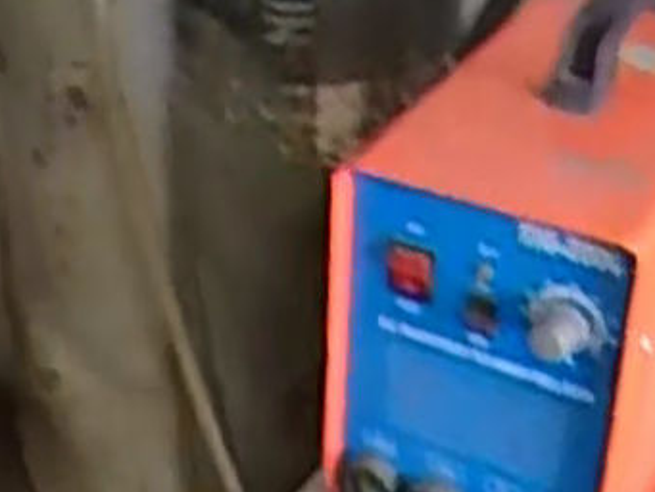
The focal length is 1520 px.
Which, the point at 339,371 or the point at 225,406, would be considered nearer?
the point at 339,371

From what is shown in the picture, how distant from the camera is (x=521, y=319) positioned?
725 mm

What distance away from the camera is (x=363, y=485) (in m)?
0.822

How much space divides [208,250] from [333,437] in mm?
427

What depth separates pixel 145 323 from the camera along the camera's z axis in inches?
63.50

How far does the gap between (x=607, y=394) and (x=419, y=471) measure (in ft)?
0.436

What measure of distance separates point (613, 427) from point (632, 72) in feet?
0.571

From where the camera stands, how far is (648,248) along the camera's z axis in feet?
2.220

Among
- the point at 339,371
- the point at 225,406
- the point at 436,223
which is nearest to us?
the point at 436,223

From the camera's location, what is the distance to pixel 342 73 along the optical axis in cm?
102.3

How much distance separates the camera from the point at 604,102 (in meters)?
0.750

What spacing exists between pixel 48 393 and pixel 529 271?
1.127 m

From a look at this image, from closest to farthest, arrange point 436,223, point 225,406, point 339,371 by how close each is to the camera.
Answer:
point 436,223, point 339,371, point 225,406

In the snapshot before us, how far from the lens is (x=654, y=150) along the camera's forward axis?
75.5 centimetres

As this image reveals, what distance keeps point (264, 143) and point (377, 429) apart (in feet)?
1.042

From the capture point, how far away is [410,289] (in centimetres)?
74.8

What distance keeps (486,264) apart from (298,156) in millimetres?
365

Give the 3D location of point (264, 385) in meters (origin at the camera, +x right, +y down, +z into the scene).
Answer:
(-0.051, 0.111, 1.213)

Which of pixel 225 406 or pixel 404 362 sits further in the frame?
pixel 225 406

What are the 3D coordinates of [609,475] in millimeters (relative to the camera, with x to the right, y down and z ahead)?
(131, 108, 739)

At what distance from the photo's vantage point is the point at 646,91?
0.771m

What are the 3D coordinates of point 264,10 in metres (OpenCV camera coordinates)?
(-0.042, -0.154, 0.997)

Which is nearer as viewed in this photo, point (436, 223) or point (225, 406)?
point (436, 223)
